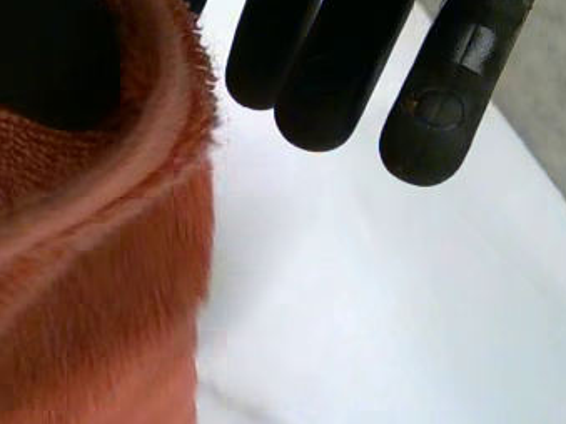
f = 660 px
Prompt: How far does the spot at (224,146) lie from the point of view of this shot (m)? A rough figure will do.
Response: ~0.28 meters

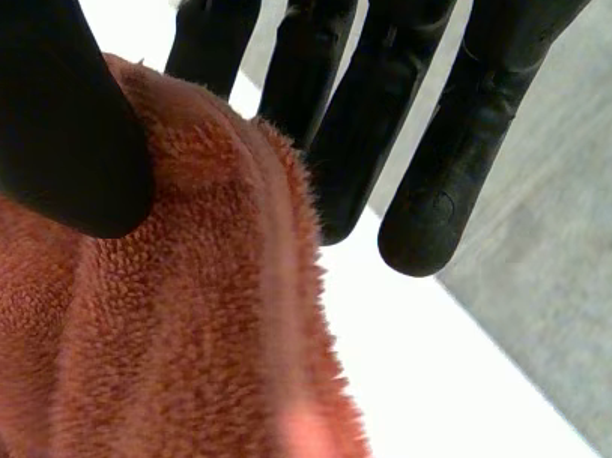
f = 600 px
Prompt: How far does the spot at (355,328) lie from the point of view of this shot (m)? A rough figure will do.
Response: ~0.43 meters

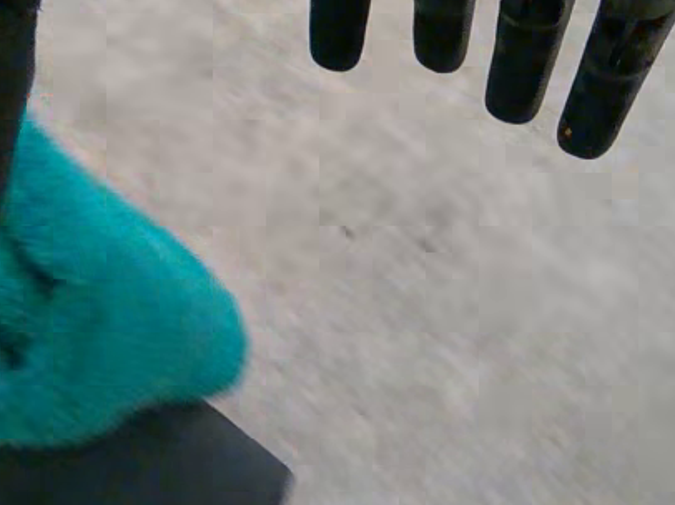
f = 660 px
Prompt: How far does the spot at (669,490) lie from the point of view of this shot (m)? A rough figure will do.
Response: ~0.65 meters

